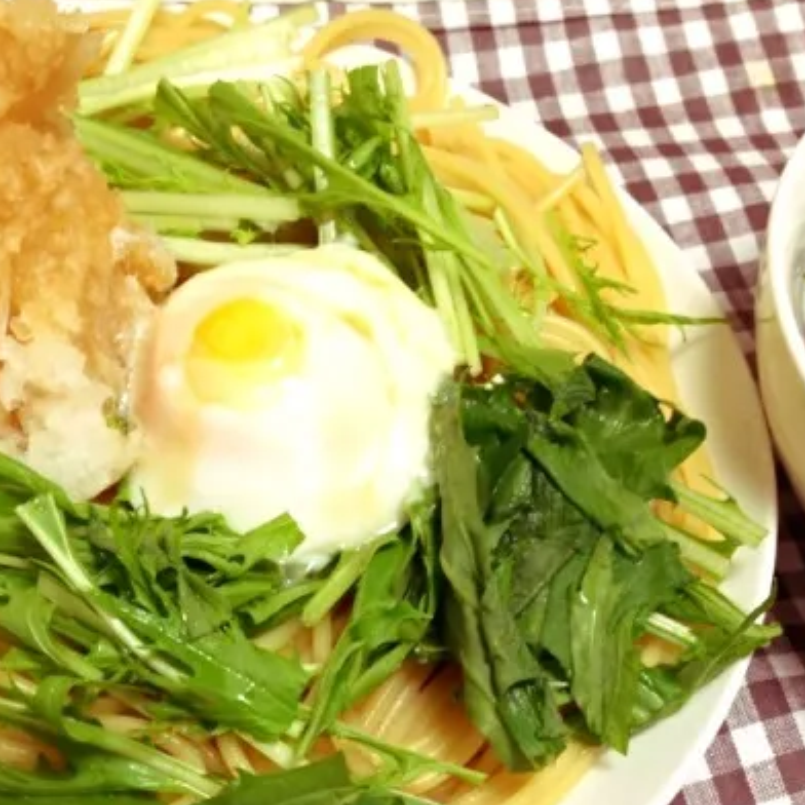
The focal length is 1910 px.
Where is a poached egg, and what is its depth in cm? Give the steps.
Pixel: (292, 399)
Endpoints: (140, 448), (452, 346)
Size in the image = √((452 − 140)² + (448 − 346)²) = 328 px
Actual size ≈ 5.7 cm
Distance from the camera = focal length × actual size ÷ size in the image = 1910 × 5.7 ÷ 328 = 33.2 cm
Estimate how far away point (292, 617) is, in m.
0.33
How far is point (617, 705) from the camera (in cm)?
32.0
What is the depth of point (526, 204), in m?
0.39
